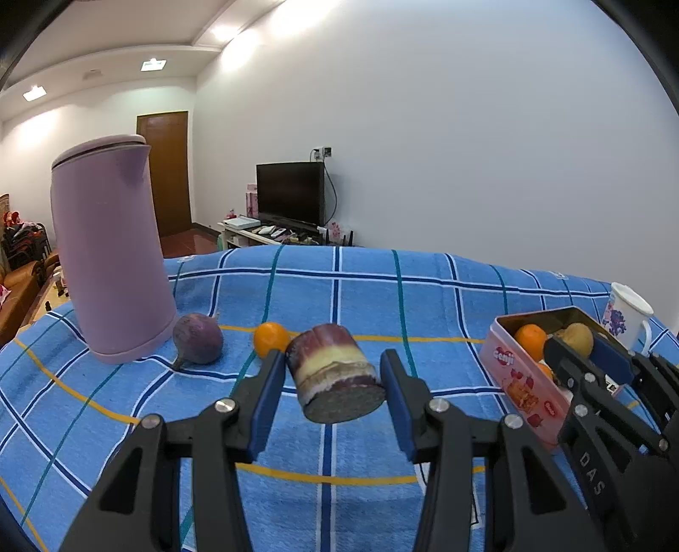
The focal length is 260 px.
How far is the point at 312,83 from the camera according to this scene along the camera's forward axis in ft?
4.919

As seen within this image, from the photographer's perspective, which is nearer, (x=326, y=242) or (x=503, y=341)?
(x=503, y=341)

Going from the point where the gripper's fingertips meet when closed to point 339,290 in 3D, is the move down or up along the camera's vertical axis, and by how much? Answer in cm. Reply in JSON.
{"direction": "up", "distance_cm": 3.5}

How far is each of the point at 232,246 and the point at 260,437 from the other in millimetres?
2435

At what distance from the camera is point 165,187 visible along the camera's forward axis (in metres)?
3.312

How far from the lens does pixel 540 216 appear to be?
2.914 ft

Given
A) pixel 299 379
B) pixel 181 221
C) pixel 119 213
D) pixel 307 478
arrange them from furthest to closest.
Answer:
pixel 181 221 > pixel 119 213 > pixel 307 478 > pixel 299 379

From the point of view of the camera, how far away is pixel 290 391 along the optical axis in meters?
0.205

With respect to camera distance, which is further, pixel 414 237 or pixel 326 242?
pixel 326 242

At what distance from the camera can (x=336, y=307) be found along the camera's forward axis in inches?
11.72

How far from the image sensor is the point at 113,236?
6.92 inches

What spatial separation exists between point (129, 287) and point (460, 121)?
1450mm

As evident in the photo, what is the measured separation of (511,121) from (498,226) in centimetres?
55.2

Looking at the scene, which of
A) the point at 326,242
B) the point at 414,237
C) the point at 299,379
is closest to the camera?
the point at 299,379

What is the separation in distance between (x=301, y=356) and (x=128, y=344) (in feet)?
0.752

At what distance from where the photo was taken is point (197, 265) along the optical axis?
0.339m

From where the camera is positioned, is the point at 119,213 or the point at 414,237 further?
the point at 414,237

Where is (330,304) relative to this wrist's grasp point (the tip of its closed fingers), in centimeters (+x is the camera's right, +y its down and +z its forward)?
(-0.2, -1.9, 16.9)

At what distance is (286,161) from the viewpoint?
1950 millimetres

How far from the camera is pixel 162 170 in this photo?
10.395 feet

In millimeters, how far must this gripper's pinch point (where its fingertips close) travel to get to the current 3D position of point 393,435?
94

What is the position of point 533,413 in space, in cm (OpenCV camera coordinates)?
(17.5, 10.6, 15.6)

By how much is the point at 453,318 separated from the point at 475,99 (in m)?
1.288

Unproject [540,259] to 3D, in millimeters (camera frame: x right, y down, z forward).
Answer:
(1000, -149, 946)

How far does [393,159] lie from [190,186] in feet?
12.034

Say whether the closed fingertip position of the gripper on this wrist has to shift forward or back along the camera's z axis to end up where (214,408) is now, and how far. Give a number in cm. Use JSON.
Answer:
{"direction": "back", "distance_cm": 5.9}

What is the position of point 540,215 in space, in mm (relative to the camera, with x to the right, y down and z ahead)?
(975, -351, 885)
